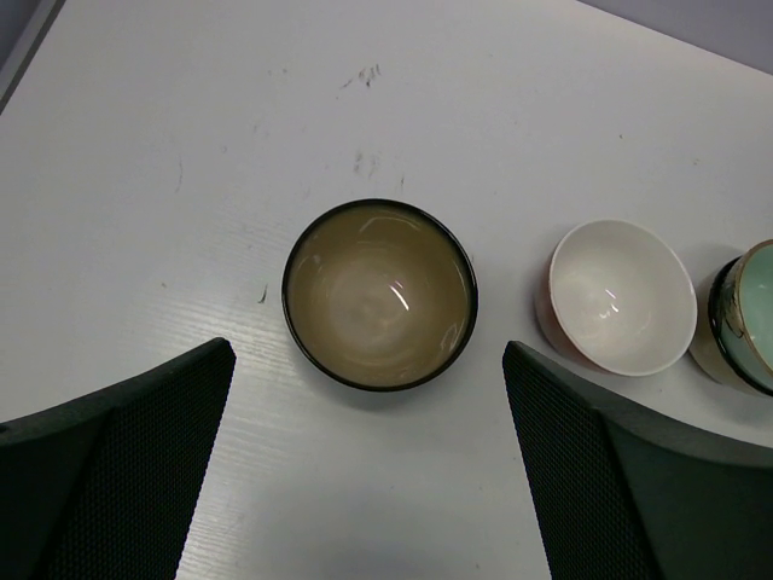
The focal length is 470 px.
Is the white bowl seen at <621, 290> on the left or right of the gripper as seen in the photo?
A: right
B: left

A

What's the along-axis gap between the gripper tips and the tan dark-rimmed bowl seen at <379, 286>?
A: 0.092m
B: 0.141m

B

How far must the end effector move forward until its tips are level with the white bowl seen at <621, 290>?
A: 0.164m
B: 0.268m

A

